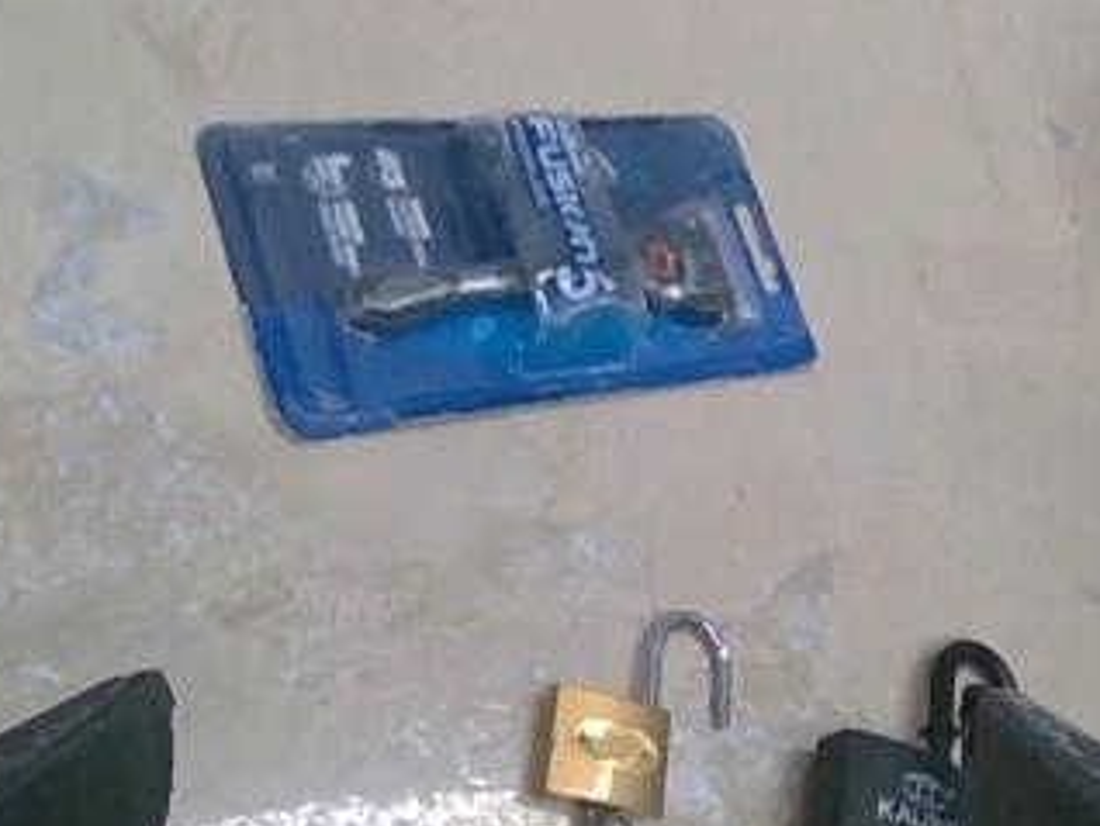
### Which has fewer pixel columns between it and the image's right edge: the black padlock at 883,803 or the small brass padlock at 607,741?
The black padlock

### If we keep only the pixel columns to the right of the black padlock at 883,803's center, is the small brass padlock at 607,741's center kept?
No

